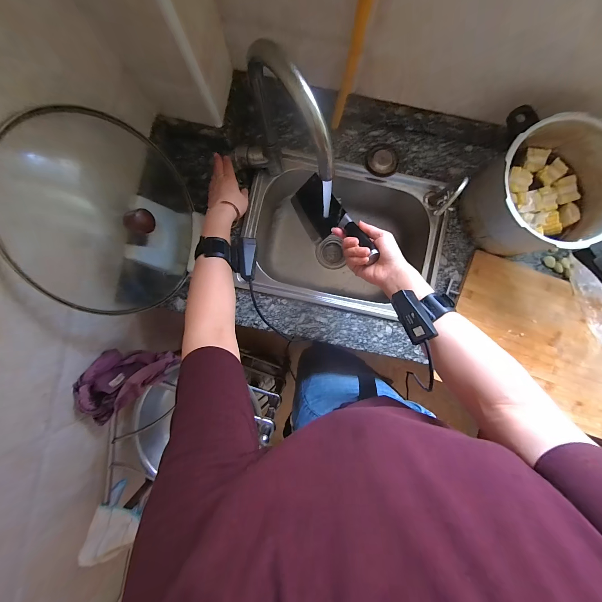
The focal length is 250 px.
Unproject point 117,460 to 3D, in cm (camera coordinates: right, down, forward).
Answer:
(-42.7, 37.1, 58.9)

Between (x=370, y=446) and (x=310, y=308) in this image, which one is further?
(x=310, y=308)

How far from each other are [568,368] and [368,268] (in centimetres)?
59.6

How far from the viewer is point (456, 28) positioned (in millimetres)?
414

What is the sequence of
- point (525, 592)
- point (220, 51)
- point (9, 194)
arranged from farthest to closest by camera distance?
point (220, 51) → point (9, 194) → point (525, 592)

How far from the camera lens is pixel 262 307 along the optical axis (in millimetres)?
604

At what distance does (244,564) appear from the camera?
14.6 centimetres

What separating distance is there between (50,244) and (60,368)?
8.75 inches

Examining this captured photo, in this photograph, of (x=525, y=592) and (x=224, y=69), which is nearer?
(x=525, y=592)

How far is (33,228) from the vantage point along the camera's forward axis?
384mm

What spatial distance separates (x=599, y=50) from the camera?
416 mm

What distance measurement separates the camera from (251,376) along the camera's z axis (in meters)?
1.17

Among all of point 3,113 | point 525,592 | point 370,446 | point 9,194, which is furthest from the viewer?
point 9,194

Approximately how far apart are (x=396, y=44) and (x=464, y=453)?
2.121 feet

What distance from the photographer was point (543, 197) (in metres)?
0.54

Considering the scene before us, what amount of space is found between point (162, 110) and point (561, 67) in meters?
0.77

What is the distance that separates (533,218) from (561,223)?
50 millimetres

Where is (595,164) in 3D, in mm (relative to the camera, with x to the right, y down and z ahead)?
(580, -269, 497)

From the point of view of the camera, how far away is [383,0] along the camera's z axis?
388 mm

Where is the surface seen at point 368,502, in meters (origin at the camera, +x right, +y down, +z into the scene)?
(0.050, 0.147, 0.185)

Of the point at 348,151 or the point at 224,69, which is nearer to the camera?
the point at 224,69

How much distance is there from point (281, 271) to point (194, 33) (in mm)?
511

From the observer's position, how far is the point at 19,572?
1.464 feet
